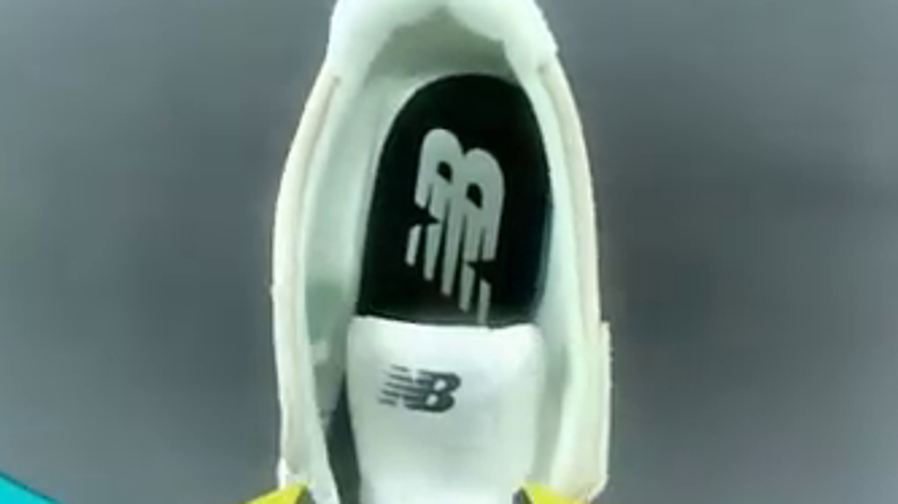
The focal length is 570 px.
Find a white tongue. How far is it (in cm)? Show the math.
Position in the image: (443, 394)
Edge pixels: (354, 427), (537, 427)
Size in the image = 537 − 354 = 183 px
Actual size ≈ 4.8 cm
Distance = focal length × actual size / size in the image = 570 × 4.8 / 183 = 15.0 cm
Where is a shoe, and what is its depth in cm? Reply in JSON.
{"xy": [435, 297], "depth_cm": 18.1}
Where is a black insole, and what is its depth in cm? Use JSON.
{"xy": [459, 216], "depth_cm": 17.9}
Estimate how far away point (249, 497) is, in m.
0.233
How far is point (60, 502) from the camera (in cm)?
24.4
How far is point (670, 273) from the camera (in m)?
0.214
